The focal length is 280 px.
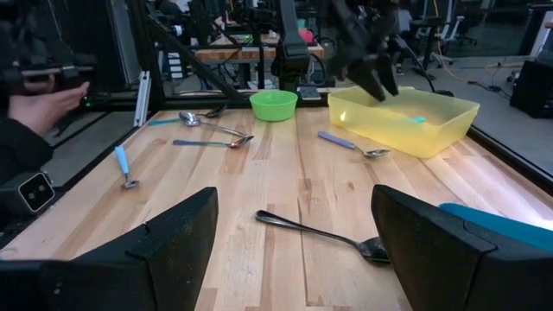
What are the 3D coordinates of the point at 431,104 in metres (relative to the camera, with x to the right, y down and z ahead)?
(0.357, -0.114, 0.639)

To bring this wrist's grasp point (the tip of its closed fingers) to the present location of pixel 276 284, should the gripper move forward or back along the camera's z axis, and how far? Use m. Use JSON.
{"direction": "forward", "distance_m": 0.179}

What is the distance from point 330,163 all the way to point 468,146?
28.1 centimetres

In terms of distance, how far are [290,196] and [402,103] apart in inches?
18.37

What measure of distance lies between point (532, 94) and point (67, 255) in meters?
3.849

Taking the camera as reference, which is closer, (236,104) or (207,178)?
(207,178)

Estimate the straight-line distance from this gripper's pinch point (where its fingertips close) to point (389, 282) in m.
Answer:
0.235

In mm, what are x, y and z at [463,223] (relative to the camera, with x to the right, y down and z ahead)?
(52, 19, 77)

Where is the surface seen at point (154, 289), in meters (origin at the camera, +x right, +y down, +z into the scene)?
(-0.027, 0.030, 0.062)

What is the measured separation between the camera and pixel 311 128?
0.636 m

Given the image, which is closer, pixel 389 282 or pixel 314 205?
pixel 389 282

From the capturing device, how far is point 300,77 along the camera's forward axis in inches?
29.01

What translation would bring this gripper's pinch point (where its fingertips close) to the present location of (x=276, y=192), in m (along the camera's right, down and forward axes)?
(-0.009, 0.038, 0.318)

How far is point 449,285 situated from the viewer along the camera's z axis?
0.238 ft

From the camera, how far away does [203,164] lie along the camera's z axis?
50.9cm

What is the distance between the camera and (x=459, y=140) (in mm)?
561

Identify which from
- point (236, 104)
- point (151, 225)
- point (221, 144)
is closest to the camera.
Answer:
point (151, 225)

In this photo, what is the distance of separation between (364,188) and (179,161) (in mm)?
326

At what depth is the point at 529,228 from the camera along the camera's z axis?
25.4cm

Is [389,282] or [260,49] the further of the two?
[260,49]

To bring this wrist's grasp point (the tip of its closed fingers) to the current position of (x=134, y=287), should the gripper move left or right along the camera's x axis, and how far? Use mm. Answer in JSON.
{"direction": "left", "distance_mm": 38}

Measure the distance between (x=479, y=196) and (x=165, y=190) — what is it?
47.0cm

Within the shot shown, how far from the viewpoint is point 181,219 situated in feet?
0.256

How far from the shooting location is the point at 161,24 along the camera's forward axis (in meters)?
0.688

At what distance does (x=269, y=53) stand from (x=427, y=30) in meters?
3.205

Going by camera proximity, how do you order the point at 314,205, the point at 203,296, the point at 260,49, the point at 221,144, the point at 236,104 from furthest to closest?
the point at 260,49
the point at 236,104
the point at 221,144
the point at 314,205
the point at 203,296

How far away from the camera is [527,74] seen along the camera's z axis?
9.323 feet
